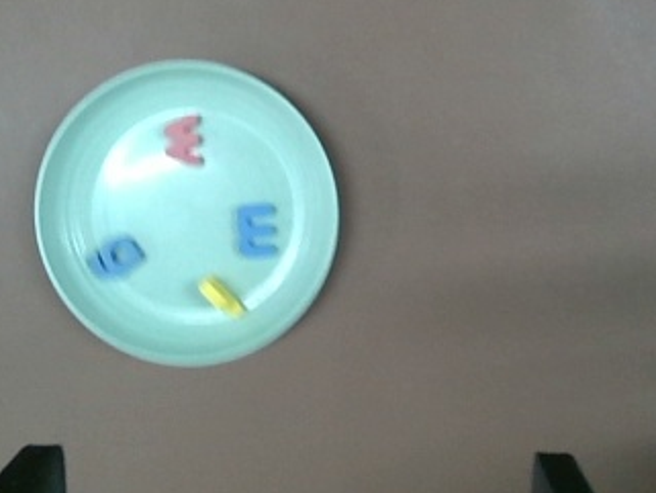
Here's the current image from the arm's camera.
Question: For the small yellow hooked lowercase letter to reach the pale mint-green round plate seen at (189, 211), which vertical direction in the image does it need to move?
Answer: up

Question: Can you tell me if the pale mint-green round plate seen at (189, 211) is too wide for a gripper that opens to 8 centimeters? Answer yes or no.
Answer: yes

Question: To get the pale mint-green round plate seen at (189, 211) to the horizontal middle of the wrist-camera image, which way does it need to be moved sideways?
Answer: right

Question: Which lateral direction should the small yellow hooked lowercase letter be displaced in so that it is horizontally centred in the frame, the camera remaining stationary?
Answer: right

